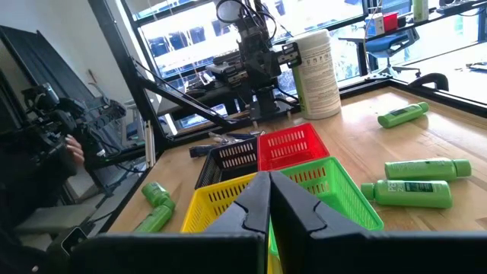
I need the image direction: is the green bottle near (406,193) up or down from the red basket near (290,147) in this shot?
Down.
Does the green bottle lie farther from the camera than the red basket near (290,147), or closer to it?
Closer.
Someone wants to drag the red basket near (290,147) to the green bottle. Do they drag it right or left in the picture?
Right.
